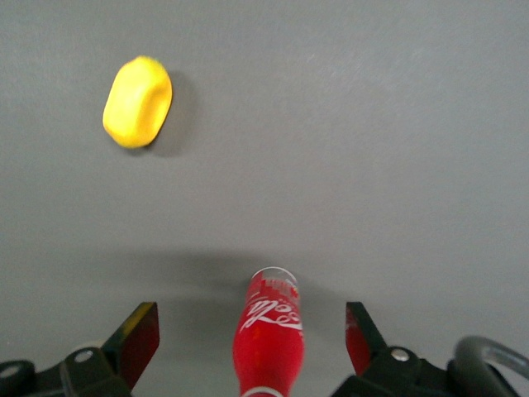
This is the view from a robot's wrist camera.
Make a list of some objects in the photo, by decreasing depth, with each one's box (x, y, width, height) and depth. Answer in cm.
- yellow foam object: [102, 56, 70, 93], 26.7 cm
- red Coca-Cola bottle: [233, 267, 71, 130], 19.8 cm

